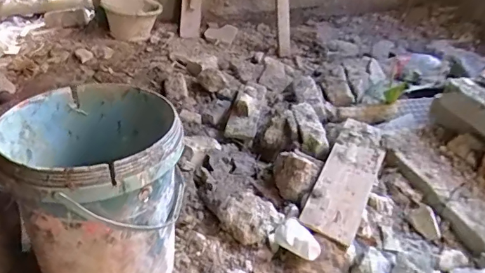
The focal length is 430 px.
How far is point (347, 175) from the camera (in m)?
1.087
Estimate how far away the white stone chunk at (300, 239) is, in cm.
96.4
